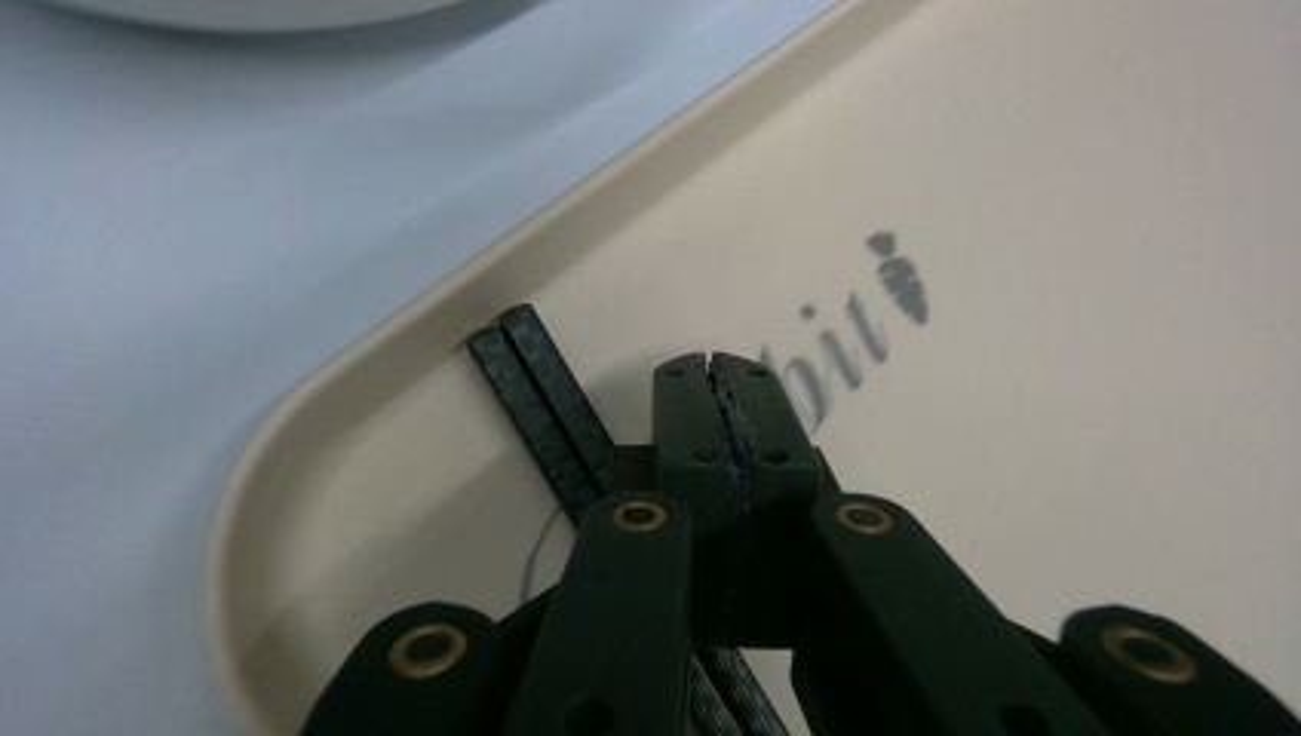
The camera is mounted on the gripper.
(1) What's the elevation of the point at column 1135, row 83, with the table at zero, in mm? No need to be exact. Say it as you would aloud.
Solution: zero millimetres
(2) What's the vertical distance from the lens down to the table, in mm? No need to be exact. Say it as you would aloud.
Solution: one hundred fifteen millimetres
